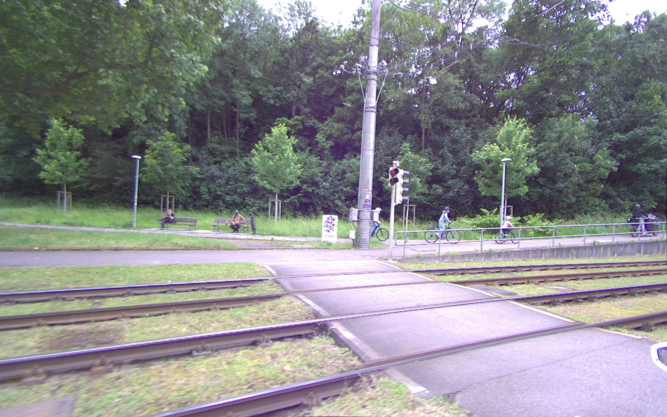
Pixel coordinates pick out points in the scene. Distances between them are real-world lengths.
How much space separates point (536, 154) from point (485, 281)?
1902 centimetres

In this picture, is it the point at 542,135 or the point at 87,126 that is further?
the point at 87,126

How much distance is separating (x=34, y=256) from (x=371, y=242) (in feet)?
36.0

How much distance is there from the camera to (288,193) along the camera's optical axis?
1192 inches

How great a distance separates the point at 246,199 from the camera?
1223 inches

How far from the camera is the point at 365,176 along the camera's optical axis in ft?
46.8

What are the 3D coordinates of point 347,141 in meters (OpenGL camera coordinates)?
(1.16, 6.44, -33.03)

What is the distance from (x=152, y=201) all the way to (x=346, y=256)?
27985 mm

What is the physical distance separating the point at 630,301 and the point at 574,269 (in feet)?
15.7

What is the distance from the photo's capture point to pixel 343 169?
30914mm

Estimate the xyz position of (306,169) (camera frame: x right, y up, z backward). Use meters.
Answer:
(-2.56, 3.43, -29.55)

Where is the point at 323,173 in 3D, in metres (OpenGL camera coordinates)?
(-1.24, 3.67, -34.79)

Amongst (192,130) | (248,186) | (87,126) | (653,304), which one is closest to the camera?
(653,304)

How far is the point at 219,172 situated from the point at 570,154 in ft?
93.1

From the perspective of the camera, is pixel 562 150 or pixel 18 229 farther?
pixel 562 150

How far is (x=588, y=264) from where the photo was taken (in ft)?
42.4

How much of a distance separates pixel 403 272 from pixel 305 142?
27.0 meters

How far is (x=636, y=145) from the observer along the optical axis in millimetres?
23980

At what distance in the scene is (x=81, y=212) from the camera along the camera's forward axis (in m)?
22.8

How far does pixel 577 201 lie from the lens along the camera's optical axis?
75.5 feet

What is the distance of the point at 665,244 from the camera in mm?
17696

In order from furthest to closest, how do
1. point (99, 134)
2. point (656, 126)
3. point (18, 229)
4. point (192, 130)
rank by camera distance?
point (192, 130) → point (99, 134) → point (656, 126) → point (18, 229)

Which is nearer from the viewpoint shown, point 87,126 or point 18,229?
point 18,229
